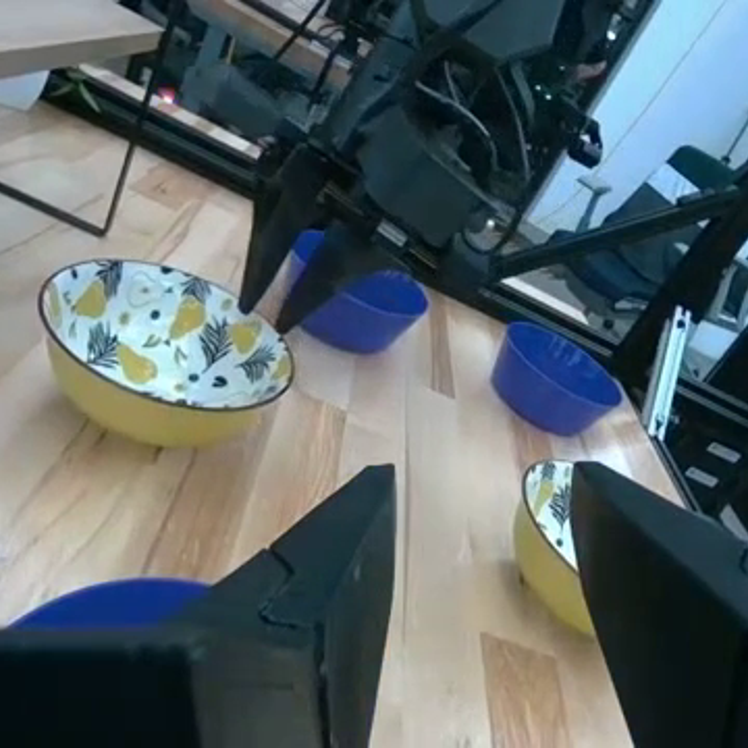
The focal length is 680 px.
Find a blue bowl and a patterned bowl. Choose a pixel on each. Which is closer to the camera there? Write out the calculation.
Blue bowl: at (370, 312), depth ≈ 49.7 cm
Patterned bowl: at (171, 364), depth ≈ 36.9 cm
Depths: 36.9 < 49.7
Closer to the camera: patterned bowl
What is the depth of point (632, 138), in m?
3.940
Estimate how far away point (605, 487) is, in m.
0.095
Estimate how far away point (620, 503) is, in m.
0.089
